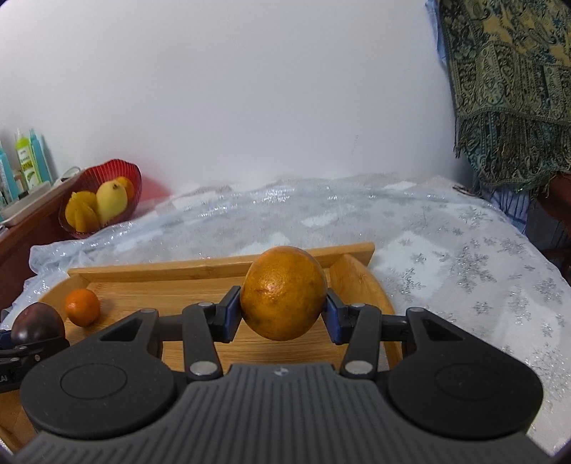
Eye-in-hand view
In the real world, how wide is the orange at 284,289? Give it in m. Roughly is fine.
=> 0.04
Is it the red basket or the orange at 284,289 that's farther from the camera?
=> red basket
How far do you reckon the red basket at 92,177 is from the orange at 284,289? Give it in m. Roughly is fine.
=> 0.63
